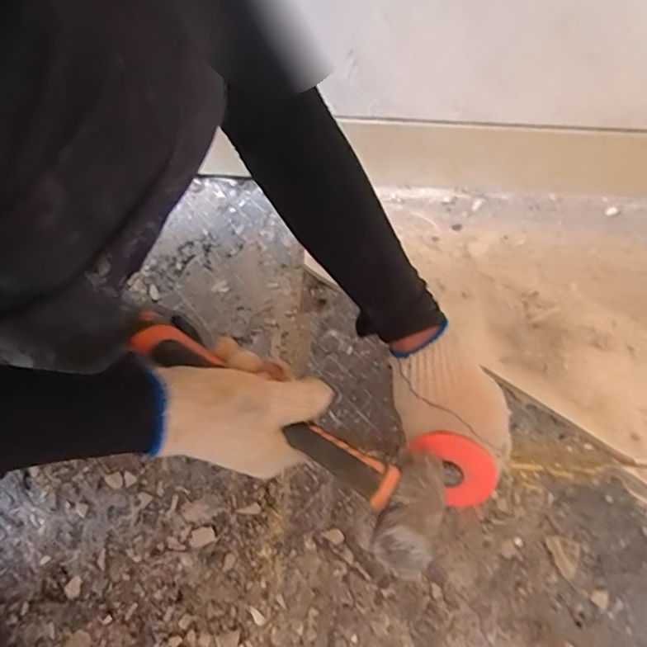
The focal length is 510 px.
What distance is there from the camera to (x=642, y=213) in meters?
0.699

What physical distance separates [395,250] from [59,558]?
41.9 centimetres

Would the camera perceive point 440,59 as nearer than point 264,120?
No

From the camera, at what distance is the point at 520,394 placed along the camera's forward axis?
565 millimetres

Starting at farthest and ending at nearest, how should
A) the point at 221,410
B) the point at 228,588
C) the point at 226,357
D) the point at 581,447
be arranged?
the point at 581,447 → the point at 228,588 → the point at 226,357 → the point at 221,410

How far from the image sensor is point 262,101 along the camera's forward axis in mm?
423

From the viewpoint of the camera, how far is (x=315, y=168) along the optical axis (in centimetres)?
44.0

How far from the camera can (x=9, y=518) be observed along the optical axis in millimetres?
492

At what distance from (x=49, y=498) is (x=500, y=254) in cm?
58.0

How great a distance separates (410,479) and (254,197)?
471 mm

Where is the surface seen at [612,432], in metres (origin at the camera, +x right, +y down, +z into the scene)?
(0.307, 0.115, 0.542)

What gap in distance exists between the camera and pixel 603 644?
0.448 metres

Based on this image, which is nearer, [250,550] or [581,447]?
[250,550]

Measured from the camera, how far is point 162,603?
1.506 ft

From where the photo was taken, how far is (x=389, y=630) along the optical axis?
44.9cm

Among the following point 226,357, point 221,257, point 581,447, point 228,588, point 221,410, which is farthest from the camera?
point 221,257

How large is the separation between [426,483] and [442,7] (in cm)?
44.3

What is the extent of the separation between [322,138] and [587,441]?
41.1 cm

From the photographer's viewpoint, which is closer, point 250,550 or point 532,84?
point 250,550

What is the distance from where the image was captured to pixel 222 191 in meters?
0.715

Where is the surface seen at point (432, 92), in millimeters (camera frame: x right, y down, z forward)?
(122, -261, 577)

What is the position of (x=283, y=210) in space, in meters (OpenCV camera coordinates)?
(-0.036, -0.103, 0.466)

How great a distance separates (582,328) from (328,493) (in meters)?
0.351
